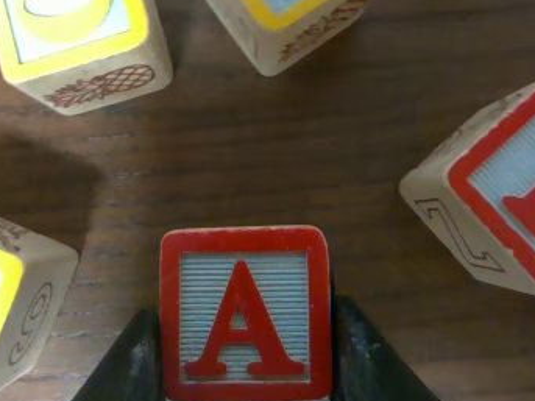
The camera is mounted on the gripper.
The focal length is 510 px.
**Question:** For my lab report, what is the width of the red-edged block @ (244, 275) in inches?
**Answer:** about 1.2 inches

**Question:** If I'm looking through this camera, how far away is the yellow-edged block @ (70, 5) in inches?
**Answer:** about 3.8 inches

